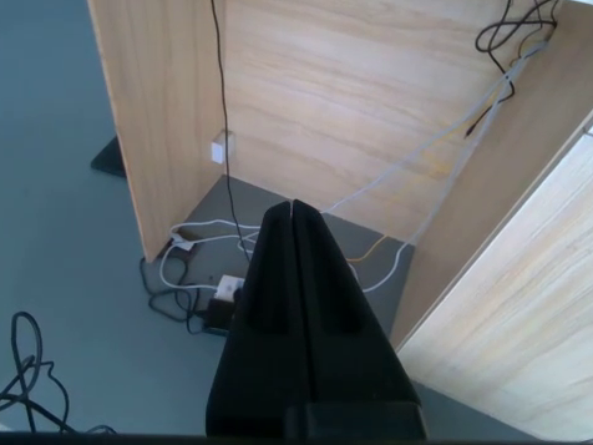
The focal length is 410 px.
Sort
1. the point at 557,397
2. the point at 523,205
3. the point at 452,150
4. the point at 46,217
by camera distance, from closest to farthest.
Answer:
the point at 523,205, the point at 557,397, the point at 452,150, the point at 46,217

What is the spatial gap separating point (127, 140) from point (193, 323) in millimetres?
524

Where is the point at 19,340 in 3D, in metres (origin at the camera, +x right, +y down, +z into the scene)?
(-0.720, 0.309, 1.026)

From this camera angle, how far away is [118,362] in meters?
1.029

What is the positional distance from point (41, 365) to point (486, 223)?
1.066m

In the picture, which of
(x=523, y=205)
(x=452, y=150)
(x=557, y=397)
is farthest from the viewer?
(x=452, y=150)

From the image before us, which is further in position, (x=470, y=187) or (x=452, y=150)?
(x=452, y=150)

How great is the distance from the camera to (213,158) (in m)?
1.338

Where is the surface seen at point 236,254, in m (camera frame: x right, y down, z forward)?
(-0.183, 0.103, 1.278)

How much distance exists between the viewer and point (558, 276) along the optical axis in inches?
27.89

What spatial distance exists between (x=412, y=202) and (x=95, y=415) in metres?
1.049

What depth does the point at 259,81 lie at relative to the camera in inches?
46.42

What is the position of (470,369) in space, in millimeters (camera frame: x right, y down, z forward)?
(409, 347, 1000)

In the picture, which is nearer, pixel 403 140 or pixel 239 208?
pixel 403 140

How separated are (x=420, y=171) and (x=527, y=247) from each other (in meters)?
0.560

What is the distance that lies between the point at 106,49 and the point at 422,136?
795mm

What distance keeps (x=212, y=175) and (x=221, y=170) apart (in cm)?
6.2

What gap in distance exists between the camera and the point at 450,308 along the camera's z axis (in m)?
0.860

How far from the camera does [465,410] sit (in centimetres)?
112.4

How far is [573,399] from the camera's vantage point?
0.942m

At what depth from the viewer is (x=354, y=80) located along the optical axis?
108.9 cm

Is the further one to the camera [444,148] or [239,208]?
[239,208]

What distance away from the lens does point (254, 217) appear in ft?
4.546
